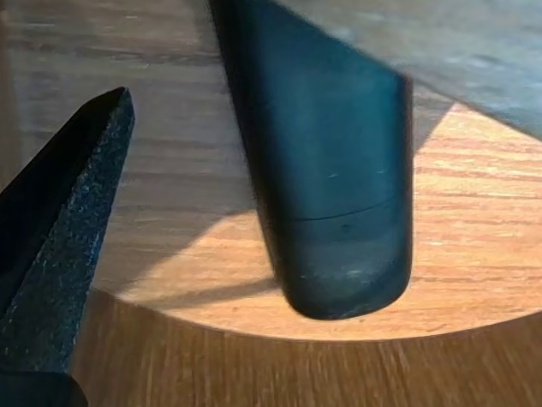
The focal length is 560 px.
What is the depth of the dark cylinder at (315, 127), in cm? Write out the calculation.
True span ≈ 4.6 cm
Opposite edges: (243, 145), (412, 105)
Span in pixels = √((412 − 243)² + (145 − 105)²) = 174 px
Distance from the camera = focal length × true span / span in pixels = 560 × 4.6 / 174 = 14.8 cm
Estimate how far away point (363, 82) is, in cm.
13.1
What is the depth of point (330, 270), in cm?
17.1
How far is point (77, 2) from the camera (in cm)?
13.6
